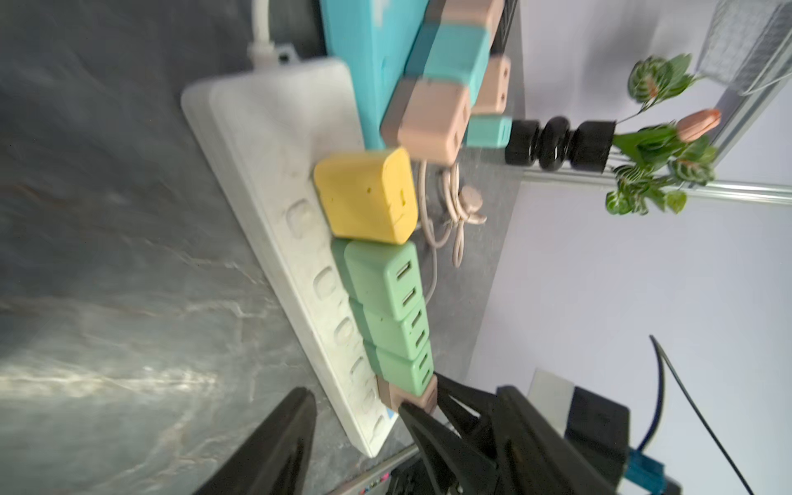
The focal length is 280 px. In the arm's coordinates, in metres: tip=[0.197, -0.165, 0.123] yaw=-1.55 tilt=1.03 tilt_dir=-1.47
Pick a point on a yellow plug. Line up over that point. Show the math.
Yellow plug: pixel (364, 182)
Going straight down, the gripper lands at: (224, 303)
Offset right in the picture ≈ 0.042 m
Offset up in the picture ≈ 0.058 m
Picture right, in the arm's axes = (cos(yaw), sin(yaw)) = (cos(-1.55), sin(-1.55)) = (0.021, -1.000)
Picture up, in the arm's axes = (-sin(yaw), cos(yaw)) = (1.000, 0.021)
Move = offset right · picture right + offset up · picture up = 0.042 · (0.021, -1.000) + 0.058 · (1.000, 0.021) = (0.059, -0.041) m
New position = tip + move = (0.197, -0.165) + (0.059, -0.041) = (0.256, -0.206) m
Distance to move = √(0.059² + (-0.041)²) = 0.072 m
Lined up before moving (within 0.02 m)? 0.072 ≥ 0.02, so no
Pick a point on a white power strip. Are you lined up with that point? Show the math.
White power strip: pixel (270, 119)
Going straight down, the gripper lands at: (224, 303)
Offset right in the picture ≈ 0.024 m
Offset up in the picture ≈ 0.084 m
Picture right, in the arm's axes = (cos(yaw), sin(yaw)) = (cos(-1.55), sin(-1.55)) = (0.021, -1.000)
Picture up, in the arm's axes = (-sin(yaw), cos(yaw)) = (1.000, 0.021)
Move = offset right · picture right + offset up · picture up = 0.024 · (0.021, -1.000) + 0.084 · (1.000, 0.021) = (0.085, -0.022) m
New position = tip + move = (0.197, -0.165) + (0.085, -0.022) = (0.282, -0.187) m
Distance to move = √(0.085² + (-0.022)²) = 0.088 m
Lined up (within 0.02 m)? 0.088 ≥ 0.02, so no
